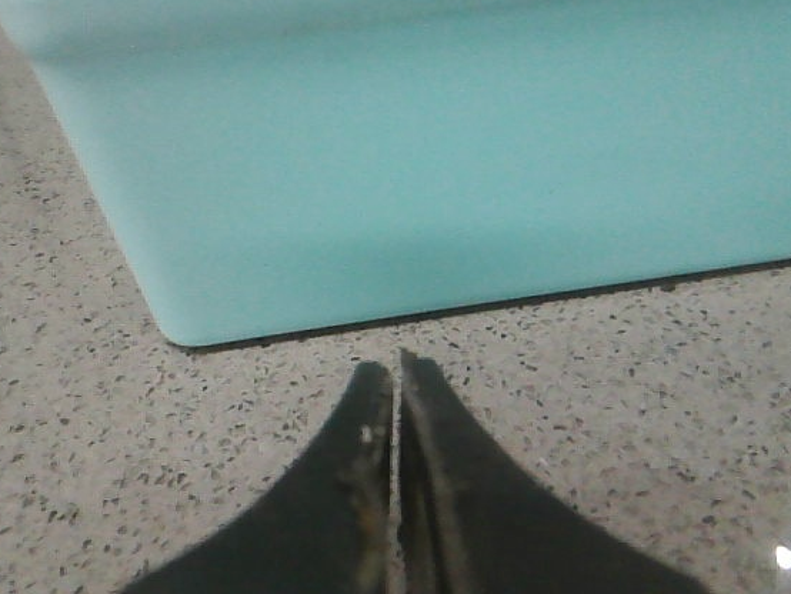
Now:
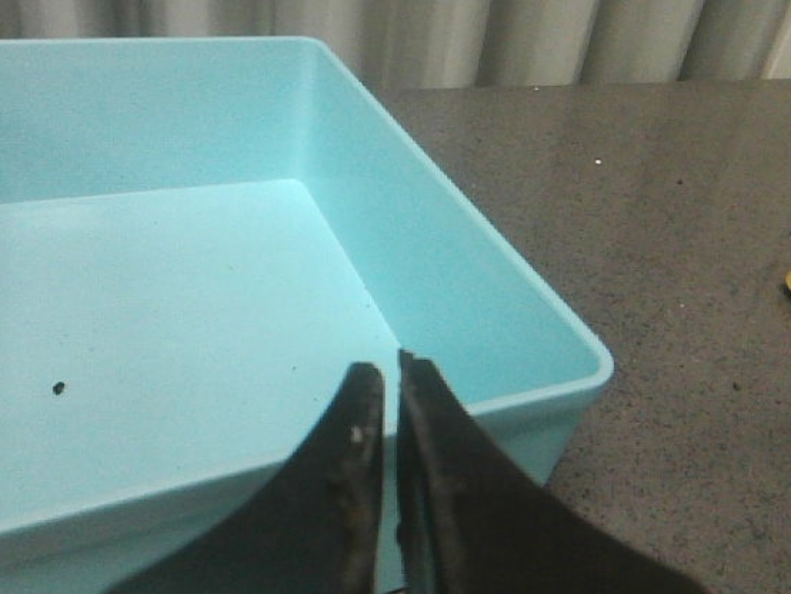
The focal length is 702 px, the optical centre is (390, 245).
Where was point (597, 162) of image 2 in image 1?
out of view
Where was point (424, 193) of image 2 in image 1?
out of view
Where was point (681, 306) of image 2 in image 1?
out of view
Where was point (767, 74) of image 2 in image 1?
out of view
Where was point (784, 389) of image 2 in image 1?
out of view
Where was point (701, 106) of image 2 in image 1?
out of view
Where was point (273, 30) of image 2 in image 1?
out of view
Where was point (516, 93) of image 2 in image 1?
out of view
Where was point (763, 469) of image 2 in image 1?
out of view
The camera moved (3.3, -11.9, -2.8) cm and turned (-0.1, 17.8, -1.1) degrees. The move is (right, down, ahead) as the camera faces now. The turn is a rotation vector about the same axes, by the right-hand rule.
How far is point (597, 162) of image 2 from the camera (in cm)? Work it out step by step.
Same point in image 1: out of view, so can't triangulate
Estimated depth ~ 59.1 cm
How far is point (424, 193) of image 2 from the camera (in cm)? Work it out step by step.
Same point in image 1: out of view, so can't triangulate
Estimated depth ~ 31.7 cm
